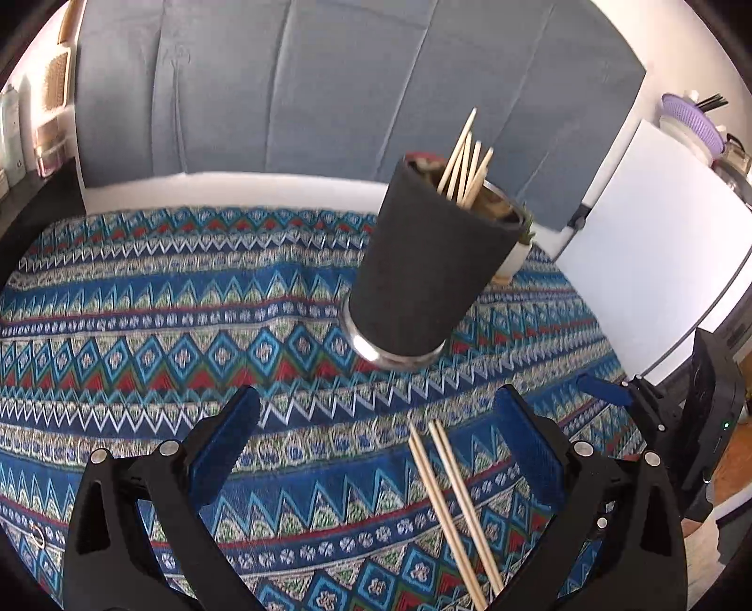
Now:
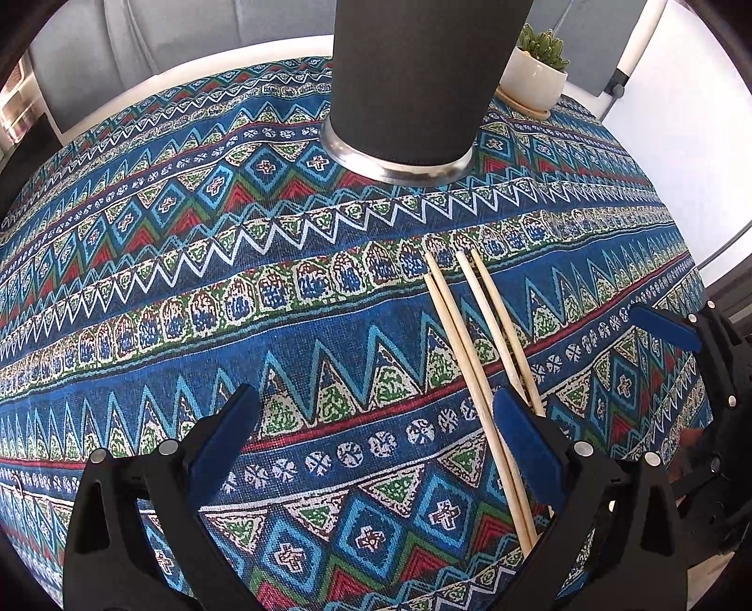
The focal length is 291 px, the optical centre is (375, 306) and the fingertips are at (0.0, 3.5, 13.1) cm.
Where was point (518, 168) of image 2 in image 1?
[477, 347]
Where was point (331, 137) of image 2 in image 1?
[349, 324]
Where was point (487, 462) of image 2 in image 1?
[443, 542]
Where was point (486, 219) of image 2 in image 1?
[449, 396]
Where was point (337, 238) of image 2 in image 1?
[355, 412]
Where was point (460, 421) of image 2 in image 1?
[427, 521]
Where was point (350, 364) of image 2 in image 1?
[365, 490]
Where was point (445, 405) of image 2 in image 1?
[419, 512]
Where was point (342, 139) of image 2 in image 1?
[358, 330]
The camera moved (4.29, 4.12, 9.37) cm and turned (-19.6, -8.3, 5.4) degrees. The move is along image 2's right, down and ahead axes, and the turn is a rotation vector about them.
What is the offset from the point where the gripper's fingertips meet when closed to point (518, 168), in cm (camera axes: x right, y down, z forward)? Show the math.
In image 1: (477, 347)
Lens distortion: too large to triangulate
Depth ~ 19.0 cm
Right of the camera ~ 11.3 cm
Down from the camera ~ -10.9 cm
From the fingertips = (right, down, depth) - fingertips = (11.3, -10.9, 19.0) - (0.0, 3.5, 13.1) = (11.3, -14.4, 5.9) cm
Between the fingers? no
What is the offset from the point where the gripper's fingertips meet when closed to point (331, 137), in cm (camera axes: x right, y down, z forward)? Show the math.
In image 1: (349, 324)
Lens distortion: too large to triangulate
Depth ~ 17.4 cm
Right of the camera ~ -3.0 cm
Down from the camera ~ -11.6 cm
From the fingertips = (right, down, depth) - fingertips = (-3.0, -11.6, 17.4) - (0.0, 3.5, 13.1) = (-3.0, -15.1, 4.3) cm
Between the fingers? no
